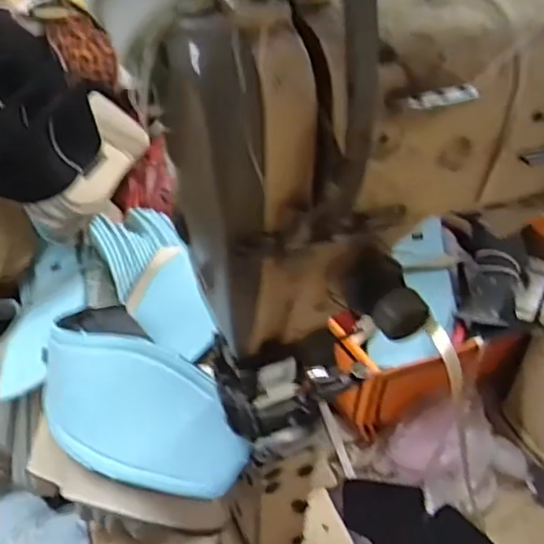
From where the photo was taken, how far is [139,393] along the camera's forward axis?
0.356m

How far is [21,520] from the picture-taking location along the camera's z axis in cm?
48.0

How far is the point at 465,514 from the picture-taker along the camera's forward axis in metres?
0.499

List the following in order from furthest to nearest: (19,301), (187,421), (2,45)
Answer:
(19,301) > (2,45) > (187,421)

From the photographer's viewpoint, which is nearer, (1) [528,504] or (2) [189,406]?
(2) [189,406]

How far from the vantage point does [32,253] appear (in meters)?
0.564

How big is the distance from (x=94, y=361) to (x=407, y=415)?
0.900ft

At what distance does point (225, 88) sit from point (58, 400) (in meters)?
0.262

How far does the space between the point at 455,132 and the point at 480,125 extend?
0.011 m

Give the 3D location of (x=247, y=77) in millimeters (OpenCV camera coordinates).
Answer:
(-8, -60, 180)

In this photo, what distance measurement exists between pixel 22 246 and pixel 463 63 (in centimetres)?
46.9

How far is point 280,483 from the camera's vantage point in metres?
0.355

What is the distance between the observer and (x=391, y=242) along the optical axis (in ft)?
0.789

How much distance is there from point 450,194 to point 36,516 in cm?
42.1

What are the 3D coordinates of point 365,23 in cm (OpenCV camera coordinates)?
(2.6, -6.9, 16.2)

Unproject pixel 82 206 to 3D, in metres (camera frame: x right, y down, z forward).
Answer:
(-0.167, -0.058, 0.515)

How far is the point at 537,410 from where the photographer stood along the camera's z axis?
0.526m

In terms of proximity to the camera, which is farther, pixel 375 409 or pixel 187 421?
pixel 375 409

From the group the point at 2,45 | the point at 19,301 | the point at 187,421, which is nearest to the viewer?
the point at 187,421

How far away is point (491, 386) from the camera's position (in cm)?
56.7

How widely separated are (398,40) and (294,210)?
6.6cm

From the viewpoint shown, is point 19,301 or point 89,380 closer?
point 89,380

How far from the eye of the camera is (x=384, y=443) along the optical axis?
1.732 feet
